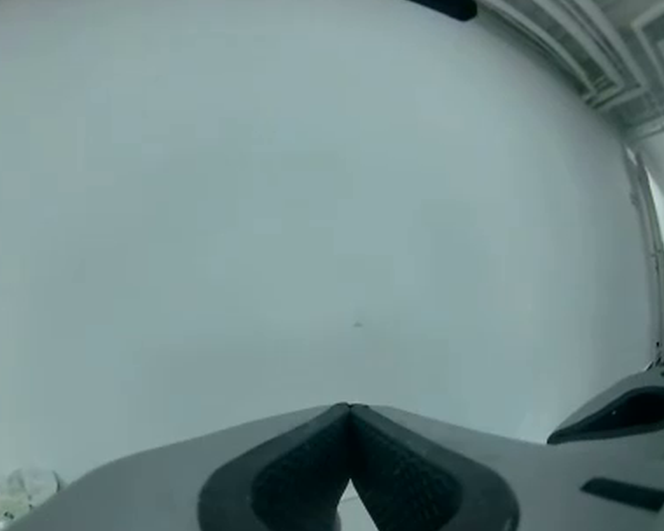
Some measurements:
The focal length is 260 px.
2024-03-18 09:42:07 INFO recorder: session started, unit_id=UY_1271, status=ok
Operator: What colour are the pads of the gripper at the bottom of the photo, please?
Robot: Black or dark grey
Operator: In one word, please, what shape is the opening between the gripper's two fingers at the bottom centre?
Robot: Triangular
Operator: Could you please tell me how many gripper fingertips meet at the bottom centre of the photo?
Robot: Two fingertips meet there.
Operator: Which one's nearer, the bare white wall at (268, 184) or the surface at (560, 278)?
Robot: The bare white wall at (268, 184) is nearer.
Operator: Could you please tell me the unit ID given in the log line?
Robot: UY_1271
